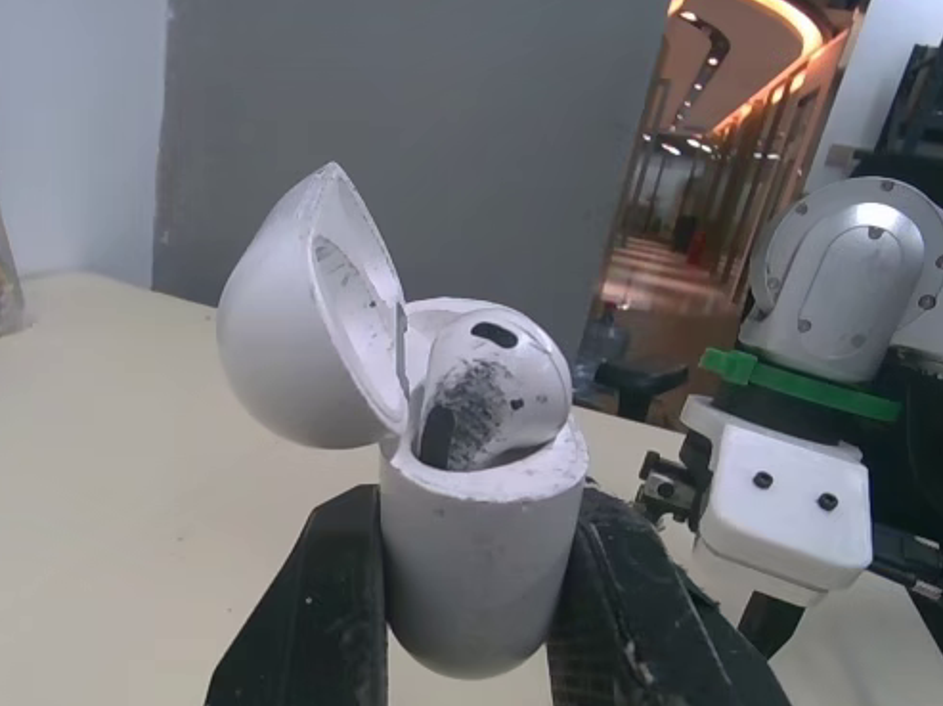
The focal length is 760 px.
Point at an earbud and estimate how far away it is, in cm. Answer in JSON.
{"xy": [500, 398], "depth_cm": 7.1}
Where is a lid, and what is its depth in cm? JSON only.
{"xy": [312, 301], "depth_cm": 6.3}
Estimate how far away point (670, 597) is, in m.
0.067
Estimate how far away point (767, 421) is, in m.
0.254
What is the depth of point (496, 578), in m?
0.072
